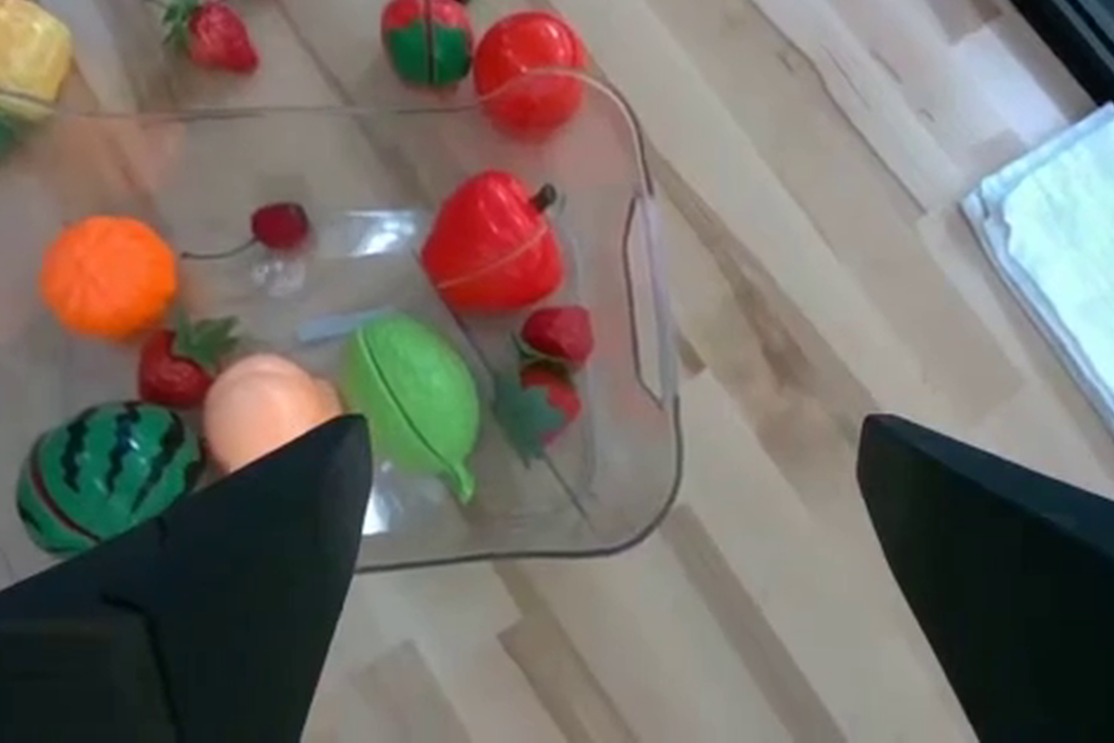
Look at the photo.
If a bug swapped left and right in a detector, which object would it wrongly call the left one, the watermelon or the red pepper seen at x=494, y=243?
The red pepper.
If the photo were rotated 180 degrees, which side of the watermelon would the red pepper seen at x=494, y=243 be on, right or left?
Left.
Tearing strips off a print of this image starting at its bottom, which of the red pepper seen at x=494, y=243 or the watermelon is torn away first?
The watermelon.
